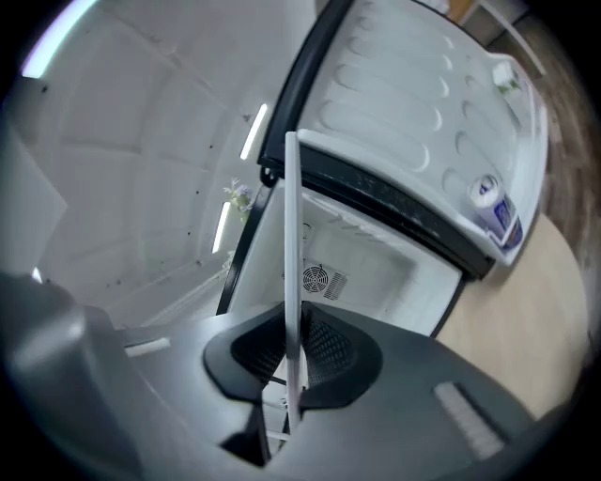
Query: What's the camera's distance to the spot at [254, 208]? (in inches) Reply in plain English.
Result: The estimated depth of the spot at [254, 208] from the camera is 8.7 inches.
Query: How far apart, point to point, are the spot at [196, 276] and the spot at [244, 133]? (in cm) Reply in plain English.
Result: The distance separating the spot at [196, 276] and the spot at [244, 133] is roughly 430.0 centimetres.
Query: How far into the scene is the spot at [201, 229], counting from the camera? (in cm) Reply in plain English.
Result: In this image, the depth of the spot at [201, 229] is roughly 358.9 centimetres.
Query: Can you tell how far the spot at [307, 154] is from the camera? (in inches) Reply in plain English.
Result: The distance from the camera to the spot at [307, 154] is 6.1 inches.
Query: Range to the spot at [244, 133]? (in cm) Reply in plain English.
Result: The spot at [244, 133] lies at roughly 344.9 centimetres from the camera.
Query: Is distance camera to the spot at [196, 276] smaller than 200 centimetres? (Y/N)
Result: N
